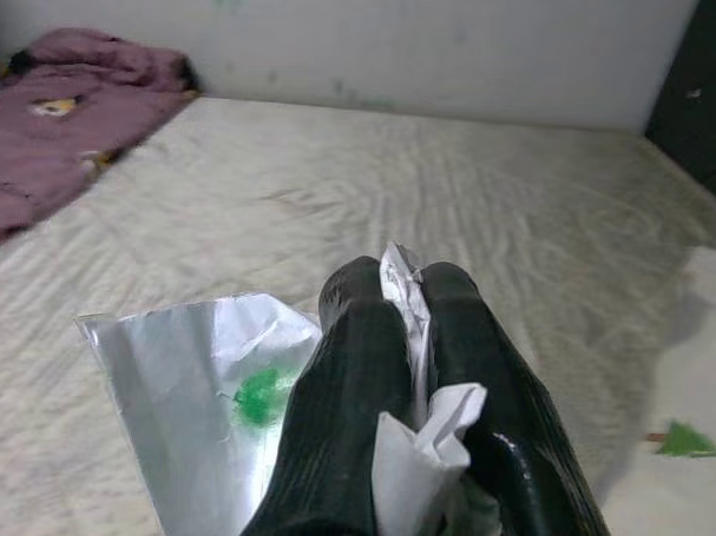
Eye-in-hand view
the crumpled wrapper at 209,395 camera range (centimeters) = 10.9
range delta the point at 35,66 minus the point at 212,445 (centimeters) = 113.7
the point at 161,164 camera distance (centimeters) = 97.7
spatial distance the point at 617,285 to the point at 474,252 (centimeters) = 22.4
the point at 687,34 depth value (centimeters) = 110.2
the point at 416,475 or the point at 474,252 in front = point at 416,475
